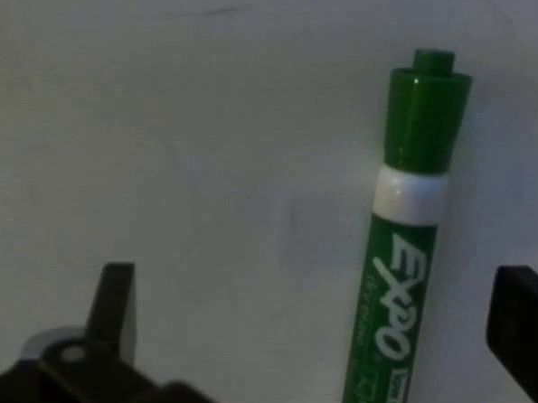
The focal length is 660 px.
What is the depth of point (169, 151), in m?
0.174
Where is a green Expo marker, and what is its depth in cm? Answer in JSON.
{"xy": [426, 89], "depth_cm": 15.0}
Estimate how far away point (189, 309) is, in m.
0.188
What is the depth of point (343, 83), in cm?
16.8
